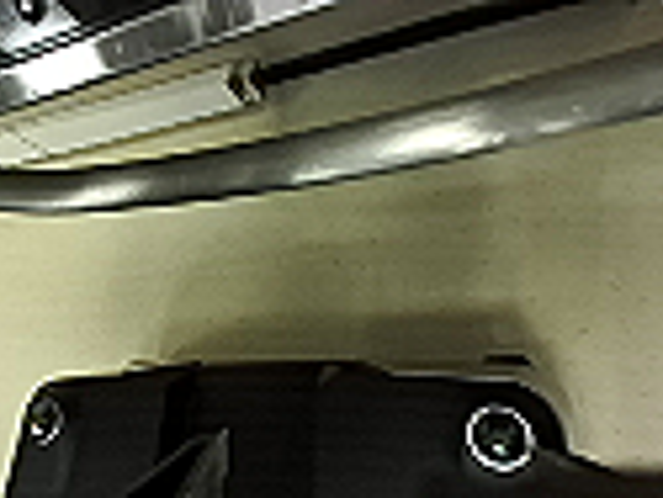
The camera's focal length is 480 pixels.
Q: What depth would a depth sensor at the camera report for the long metal bar handle located at column 395, row 140? No need to be exact. Tell me briefly.
A: Somewhere near 19 centimeters.
Q: How far is the spot at pixel column 543, row 320 located from the long metal bar handle located at column 395, row 140? No need to be exact. Tell me briefly.
A: Just about 61 centimeters.
Q: I need to know if the spot at pixel column 315, row 447 is closer than 100 centimeters to the camera.
A: Yes
Q: Which lies at the greater depth: the spot at pixel column 559, row 256 or the spot at pixel column 368, row 458? Tell me briefly.
A: The spot at pixel column 559, row 256 is further.
